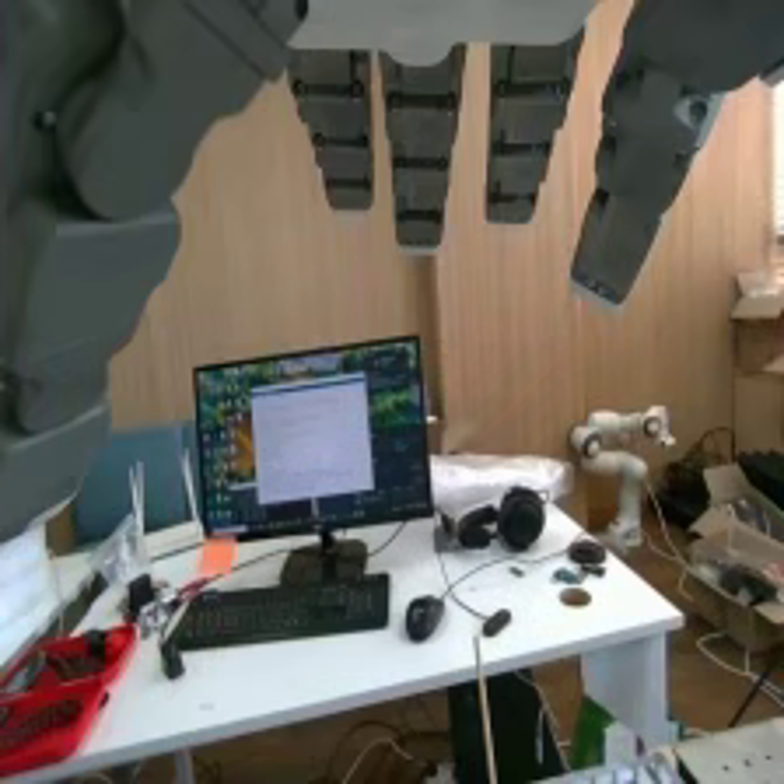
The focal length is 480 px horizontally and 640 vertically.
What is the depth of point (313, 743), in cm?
168.7
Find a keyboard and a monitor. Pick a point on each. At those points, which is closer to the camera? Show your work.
Keyboard: at (215, 617), depth ≈ 98.9 cm
Monitor: at (323, 442), depth ≈ 112.9 cm
Comparison: 98.9 < 112.9
Answer: keyboard
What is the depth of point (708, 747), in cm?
52.7
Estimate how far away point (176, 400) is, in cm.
260.4
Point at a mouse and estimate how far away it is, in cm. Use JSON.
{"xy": [421, 617], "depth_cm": 88.3}
